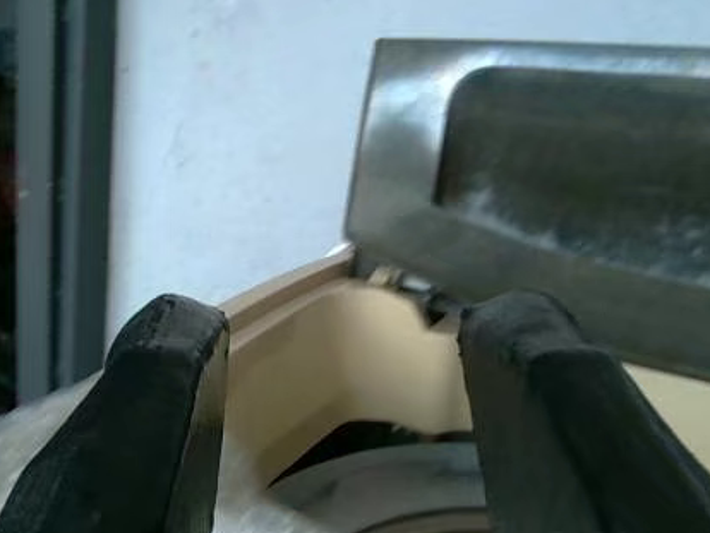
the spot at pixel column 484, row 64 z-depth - 41.5 centimetres
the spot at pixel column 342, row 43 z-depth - 59.2 centimetres
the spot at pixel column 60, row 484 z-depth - 5.9 centimetres
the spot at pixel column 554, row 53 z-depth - 40.6 centimetres
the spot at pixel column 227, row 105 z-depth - 64.8 centimetres
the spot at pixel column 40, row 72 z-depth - 65.1 centimetres
